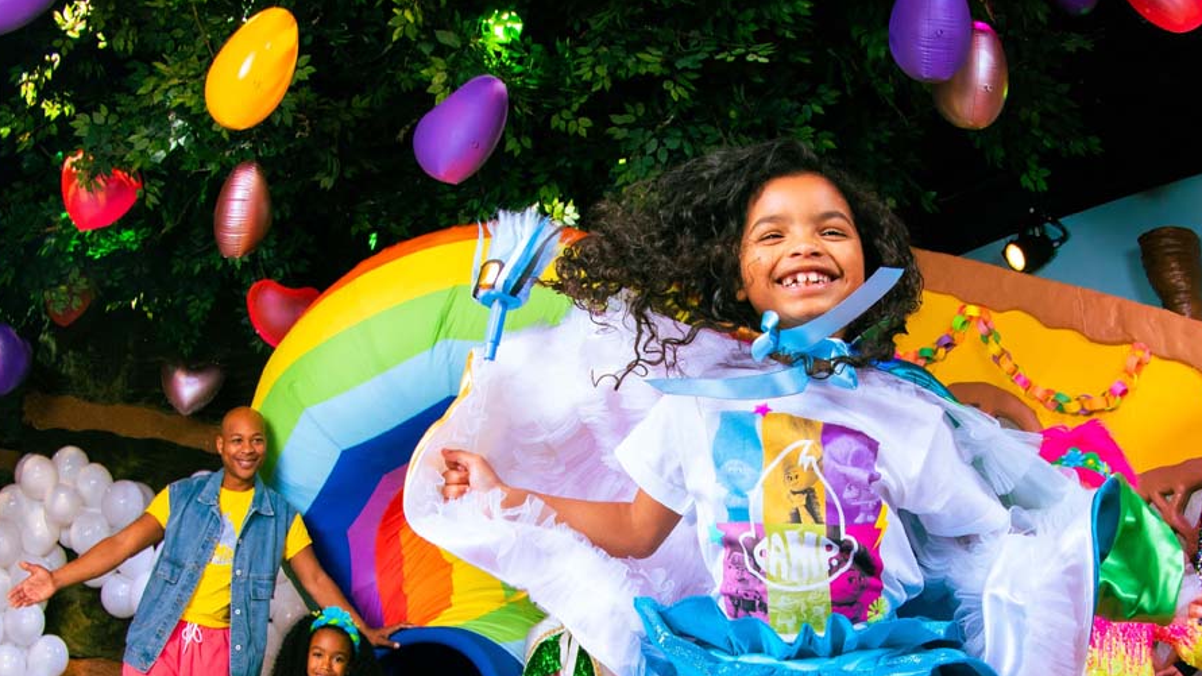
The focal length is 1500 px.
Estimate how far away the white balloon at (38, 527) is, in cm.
646.1
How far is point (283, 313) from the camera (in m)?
5.312
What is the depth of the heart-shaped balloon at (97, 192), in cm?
521.5
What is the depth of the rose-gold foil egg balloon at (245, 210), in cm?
504.3
